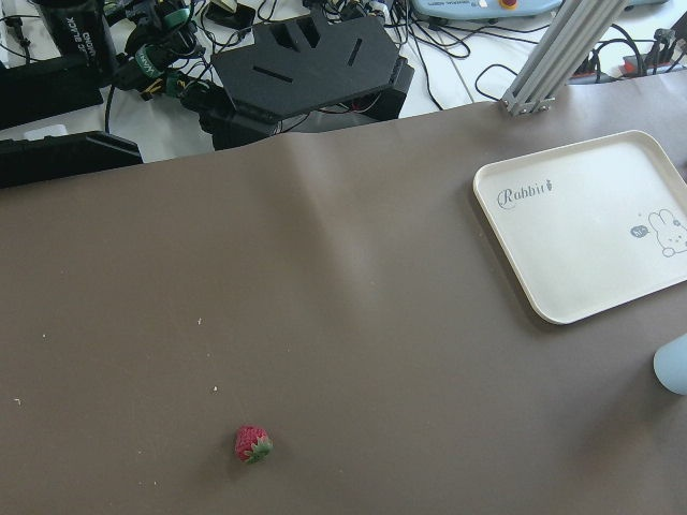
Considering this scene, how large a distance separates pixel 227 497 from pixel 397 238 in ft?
1.072

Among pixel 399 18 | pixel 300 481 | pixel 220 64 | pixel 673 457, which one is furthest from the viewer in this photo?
pixel 399 18

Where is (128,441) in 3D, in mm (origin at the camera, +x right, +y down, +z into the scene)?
(-200, 168, 463)

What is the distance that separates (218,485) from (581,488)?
364mm

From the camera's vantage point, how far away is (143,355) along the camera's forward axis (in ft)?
1.624

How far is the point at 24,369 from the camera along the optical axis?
0.473 meters

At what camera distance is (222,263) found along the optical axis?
0.546m

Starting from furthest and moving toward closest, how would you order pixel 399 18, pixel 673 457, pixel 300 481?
pixel 399 18 → pixel 673 457 → pixel 300 481

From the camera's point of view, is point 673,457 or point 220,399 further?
point 673,457

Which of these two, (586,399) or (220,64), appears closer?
(586,399)

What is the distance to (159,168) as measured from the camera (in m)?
0.579

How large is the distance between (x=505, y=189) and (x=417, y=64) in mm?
329

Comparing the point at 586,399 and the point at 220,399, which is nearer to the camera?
the point at 220,399

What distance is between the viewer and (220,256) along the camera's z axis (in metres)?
0.549

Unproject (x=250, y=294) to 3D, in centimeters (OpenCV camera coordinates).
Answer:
(-10.1, 3.7, 53.7)

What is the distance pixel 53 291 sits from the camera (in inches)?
19.91

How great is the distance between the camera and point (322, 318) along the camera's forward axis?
540 mm

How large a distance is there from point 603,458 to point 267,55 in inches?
24.30

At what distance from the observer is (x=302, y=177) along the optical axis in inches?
23.72

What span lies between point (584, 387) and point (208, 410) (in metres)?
0.406

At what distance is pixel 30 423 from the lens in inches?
17.93

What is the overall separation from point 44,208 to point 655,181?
775 mm

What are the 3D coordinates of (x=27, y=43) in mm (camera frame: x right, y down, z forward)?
(-472, -323, 738)
